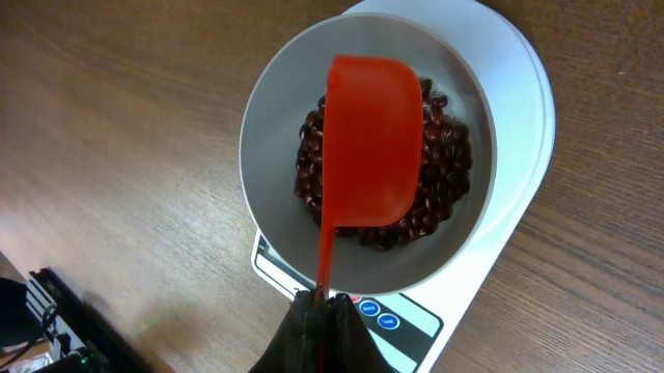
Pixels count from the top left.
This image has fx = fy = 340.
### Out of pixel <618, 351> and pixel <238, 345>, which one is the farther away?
Pixel <238, 345>

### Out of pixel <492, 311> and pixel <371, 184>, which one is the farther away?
Pixel <492, 311>

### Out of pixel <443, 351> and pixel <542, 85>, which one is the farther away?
Pixel <443, 351>

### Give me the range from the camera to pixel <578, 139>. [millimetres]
Around 172 mm

